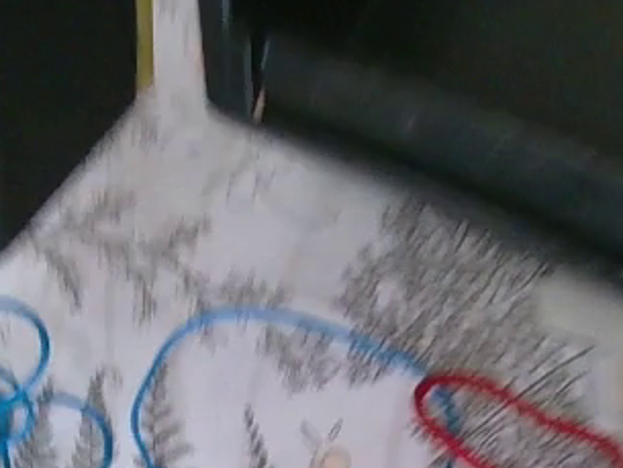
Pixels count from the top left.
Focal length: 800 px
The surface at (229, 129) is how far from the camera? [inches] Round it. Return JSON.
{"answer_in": 9}
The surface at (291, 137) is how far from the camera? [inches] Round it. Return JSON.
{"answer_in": 7}
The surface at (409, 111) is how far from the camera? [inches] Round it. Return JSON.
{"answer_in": 7}
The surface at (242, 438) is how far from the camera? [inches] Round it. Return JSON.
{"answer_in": 8}
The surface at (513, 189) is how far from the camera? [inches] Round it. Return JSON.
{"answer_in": 6}
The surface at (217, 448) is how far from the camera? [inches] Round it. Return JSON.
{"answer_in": 8}
